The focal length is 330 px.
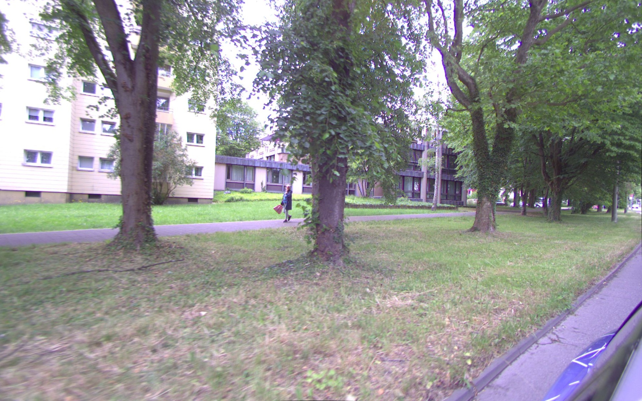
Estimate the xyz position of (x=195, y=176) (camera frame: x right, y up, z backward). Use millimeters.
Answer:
(-9948, 1558, -27184)

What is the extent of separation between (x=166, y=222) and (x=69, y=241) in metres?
4.83

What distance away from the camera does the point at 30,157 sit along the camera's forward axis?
2129cm

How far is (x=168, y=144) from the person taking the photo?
23.9 meters

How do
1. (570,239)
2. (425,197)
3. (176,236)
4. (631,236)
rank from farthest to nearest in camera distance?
(425,197)
(631,236)
(570,239)
(176,236)

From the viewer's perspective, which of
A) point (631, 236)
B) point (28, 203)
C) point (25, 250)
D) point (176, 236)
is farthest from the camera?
point (28, 203)

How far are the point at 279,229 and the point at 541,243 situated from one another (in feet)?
27.6

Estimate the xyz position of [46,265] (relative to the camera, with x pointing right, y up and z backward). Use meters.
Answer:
(-4.73, -1.16, -5.81)

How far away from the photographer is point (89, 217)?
45.4 ft

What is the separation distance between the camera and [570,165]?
24.4 meters

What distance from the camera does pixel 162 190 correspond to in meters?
25.2

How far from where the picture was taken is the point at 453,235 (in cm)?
1212

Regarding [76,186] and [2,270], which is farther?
[76,186]

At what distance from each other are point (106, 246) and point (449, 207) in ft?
107

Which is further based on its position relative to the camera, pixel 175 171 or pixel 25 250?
pixel 175 171

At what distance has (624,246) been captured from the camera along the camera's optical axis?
9.94 meters

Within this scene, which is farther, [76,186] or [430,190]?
[430,190]

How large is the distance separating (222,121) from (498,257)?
9.73m

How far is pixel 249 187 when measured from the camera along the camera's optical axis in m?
34.7

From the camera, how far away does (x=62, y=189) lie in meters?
21.7

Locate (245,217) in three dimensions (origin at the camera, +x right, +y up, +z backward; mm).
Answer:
(-3453, -947, -16074)

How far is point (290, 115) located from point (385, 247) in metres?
5.37

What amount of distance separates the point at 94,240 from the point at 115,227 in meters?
2.33
